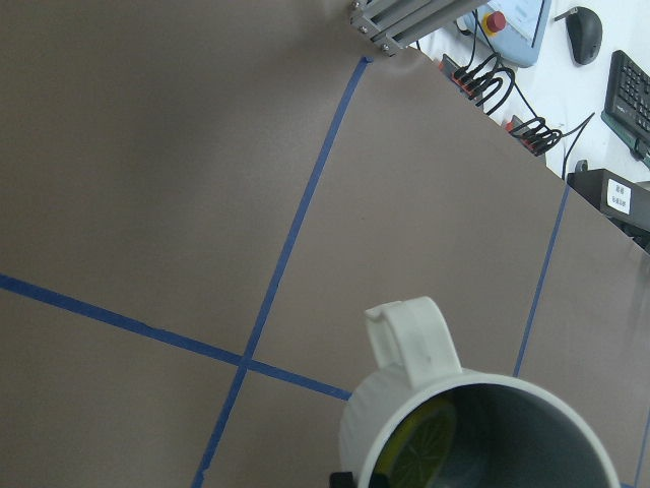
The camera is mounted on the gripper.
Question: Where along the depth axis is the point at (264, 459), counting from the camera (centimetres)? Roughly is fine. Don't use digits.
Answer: Forty-six centimetres

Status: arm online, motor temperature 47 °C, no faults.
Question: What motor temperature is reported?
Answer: The motor temperature is 47 °C.

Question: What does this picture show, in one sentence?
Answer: It shows a white mug seen up close over a brown surface with blue lines, with computer equipment in the upper right.

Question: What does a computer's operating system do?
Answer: Manages its hardware and programs

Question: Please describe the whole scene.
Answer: A white mug with a handle is close to the camera, above a brown surface marked with blue lines. Part of a metal frame shows at the top, with black cables near it. Beyond the edge of the brown surface, a mouse, a keyboard and a control device with a red button sit on a white surface.

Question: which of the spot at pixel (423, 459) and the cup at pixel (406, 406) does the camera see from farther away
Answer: The spot at pixel (423, 459)

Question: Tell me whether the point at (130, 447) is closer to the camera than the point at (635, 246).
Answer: Yes

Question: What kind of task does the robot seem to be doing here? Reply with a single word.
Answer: Handling

